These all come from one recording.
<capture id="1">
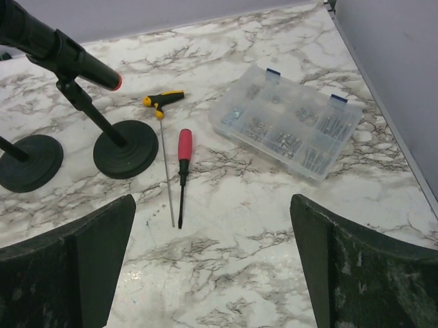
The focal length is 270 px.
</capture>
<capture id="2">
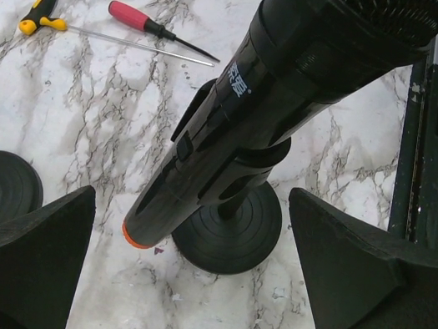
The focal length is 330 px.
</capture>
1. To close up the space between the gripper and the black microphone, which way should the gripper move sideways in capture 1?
left
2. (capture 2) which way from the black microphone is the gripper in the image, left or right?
left
